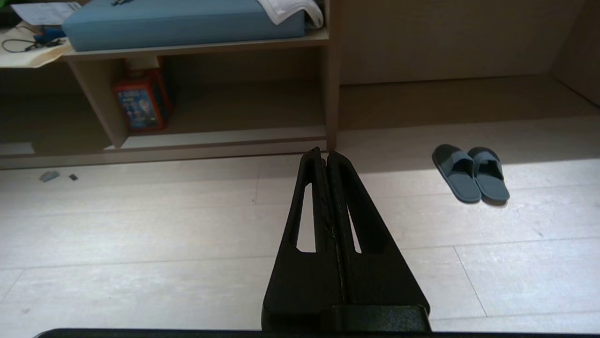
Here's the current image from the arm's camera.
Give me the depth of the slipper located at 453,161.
about 101.9 centimeters
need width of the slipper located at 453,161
about 10.5 centimeters
